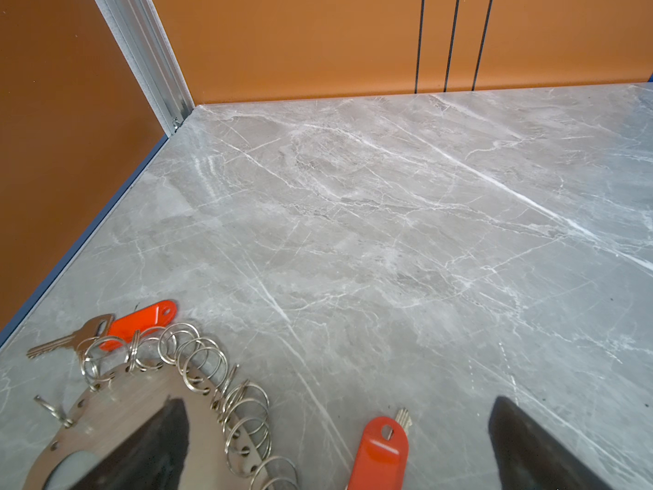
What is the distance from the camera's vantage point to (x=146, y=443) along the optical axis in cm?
7.9

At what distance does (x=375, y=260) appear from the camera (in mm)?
219

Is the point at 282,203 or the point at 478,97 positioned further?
the point at 478,97

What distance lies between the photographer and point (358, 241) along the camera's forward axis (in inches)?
9.12

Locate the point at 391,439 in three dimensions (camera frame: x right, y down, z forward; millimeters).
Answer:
(31, 86, 147)

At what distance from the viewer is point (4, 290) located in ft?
0.890

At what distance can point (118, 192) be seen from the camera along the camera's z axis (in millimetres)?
382

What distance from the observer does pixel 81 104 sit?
0.337 meters

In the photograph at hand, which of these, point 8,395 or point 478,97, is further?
point 478,97

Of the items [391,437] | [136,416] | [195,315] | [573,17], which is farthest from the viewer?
[573,17]

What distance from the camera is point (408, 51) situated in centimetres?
37.4

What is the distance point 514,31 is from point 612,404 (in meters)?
0.371

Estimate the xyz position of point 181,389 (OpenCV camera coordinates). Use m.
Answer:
(-0.081, 0.076, 0.180)

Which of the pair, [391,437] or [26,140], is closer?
[391,437]

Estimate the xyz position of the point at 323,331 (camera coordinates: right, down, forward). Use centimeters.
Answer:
(-0.1, 4.9, 19.0)

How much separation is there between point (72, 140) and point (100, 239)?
132mm

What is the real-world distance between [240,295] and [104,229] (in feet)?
0.508

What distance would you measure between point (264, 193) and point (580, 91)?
1.171 feet

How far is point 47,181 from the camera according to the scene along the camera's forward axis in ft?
1.002

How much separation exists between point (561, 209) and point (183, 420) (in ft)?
0.870

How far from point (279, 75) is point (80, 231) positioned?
0.958 feet

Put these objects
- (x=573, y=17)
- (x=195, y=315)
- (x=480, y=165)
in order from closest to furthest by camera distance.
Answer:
(x=195, y=315), (x=480, y=165), (x=573, y=17)

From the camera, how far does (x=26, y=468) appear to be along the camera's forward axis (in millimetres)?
167
